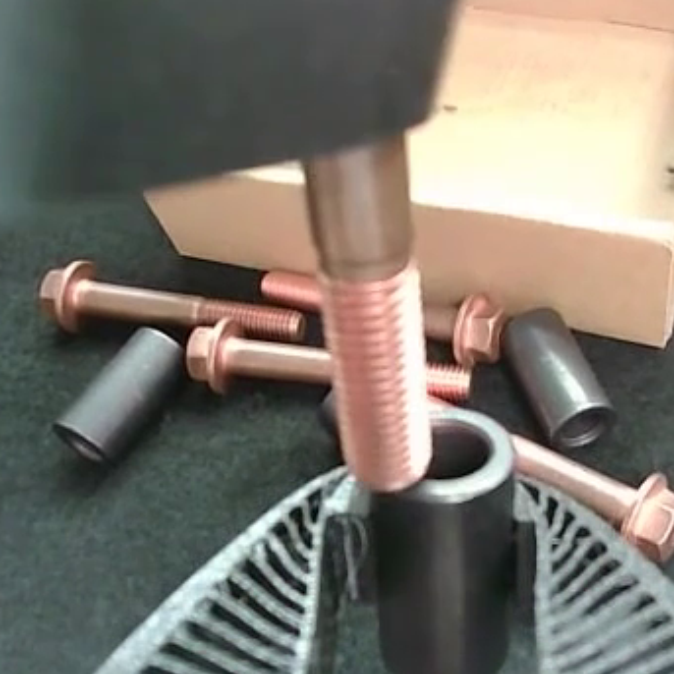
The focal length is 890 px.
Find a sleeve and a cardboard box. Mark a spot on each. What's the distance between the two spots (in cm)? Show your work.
Sleeve: pixel (439, 602), depth ≈ 11.5 cm
Cardboard box: pixel (494, 260), depth ≈ 23.1 cm
Offset in the image plane ≈ 5.6 cm
Depth offset = 23.1 − 11.5 = 11.6 cm
Total distance = √(offset in the image plane² + depth offset²) = √(5.6² + 11.6²) = 12.9 cm
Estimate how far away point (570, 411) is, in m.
0.217
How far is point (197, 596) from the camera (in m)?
0.096
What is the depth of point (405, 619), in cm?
11.9
